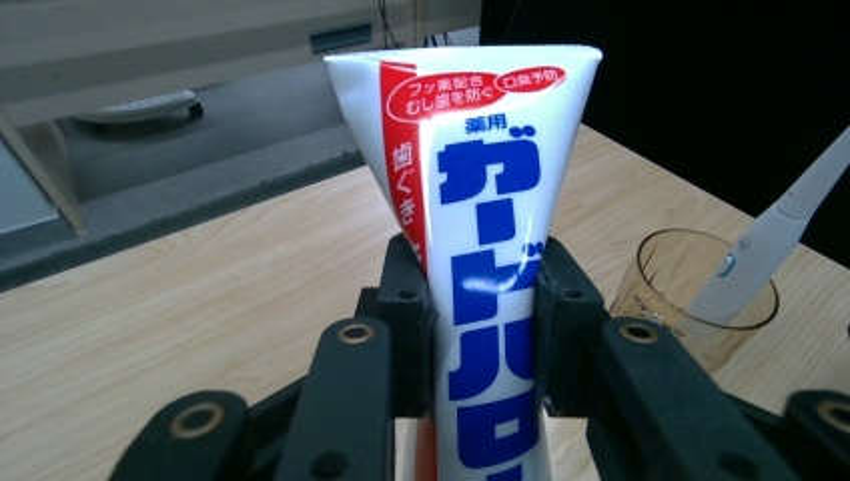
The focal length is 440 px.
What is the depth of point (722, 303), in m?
0.255
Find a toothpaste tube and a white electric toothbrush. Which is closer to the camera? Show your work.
Toothpaste tube: pixel (462, 115), depth ≈ 7.8 cm
White electric toothbrush: pixel (762, 247), depth ≈ 22.5 cm
Compare the depths: 7.8 < 22.5
Closer to the camera: toothpaste tube
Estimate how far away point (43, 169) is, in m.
1.075
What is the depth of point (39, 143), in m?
1.146
